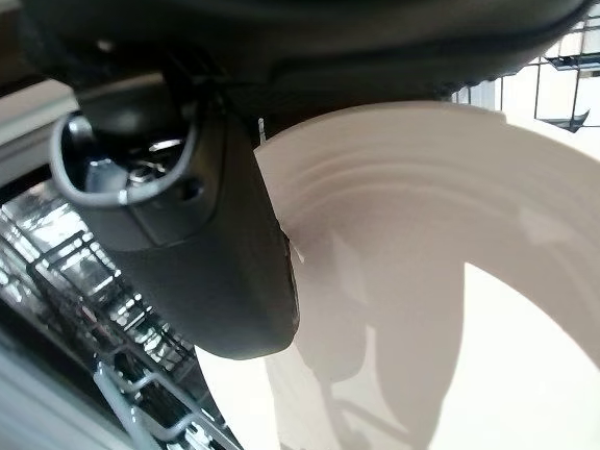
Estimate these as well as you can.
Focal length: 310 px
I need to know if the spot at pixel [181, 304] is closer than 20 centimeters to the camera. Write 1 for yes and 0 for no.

1

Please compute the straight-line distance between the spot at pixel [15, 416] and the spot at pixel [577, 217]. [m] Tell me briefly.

Between the spot at pixel [15, 416] and the spot at pixel [577, 217], the distance is 0.20 meters.

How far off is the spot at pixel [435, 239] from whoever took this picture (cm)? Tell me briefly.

The camera sees the spot at pixel [435, 239] at a depth of 11 centimeters.

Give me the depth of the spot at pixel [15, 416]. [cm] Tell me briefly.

From the lens, the spot at pixel [15, 416] is about 11 centimeters away.

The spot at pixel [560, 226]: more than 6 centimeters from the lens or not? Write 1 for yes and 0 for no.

1

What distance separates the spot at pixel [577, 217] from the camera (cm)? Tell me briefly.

From the viewpoint of this photo, the spot at pixel [577, 217] is 8 centimeters away.

